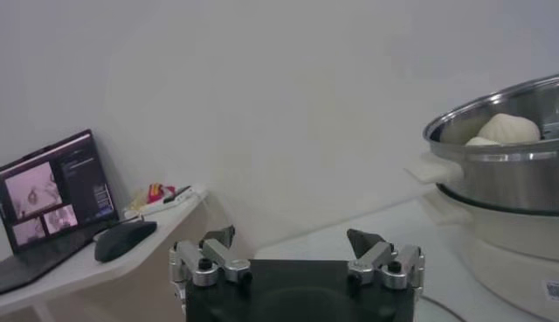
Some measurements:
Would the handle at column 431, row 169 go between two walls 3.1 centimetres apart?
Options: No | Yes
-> No
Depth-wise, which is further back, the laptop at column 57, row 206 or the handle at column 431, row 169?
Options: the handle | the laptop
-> the laptop
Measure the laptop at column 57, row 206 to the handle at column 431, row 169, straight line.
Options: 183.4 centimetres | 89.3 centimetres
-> 89.3 centimetres
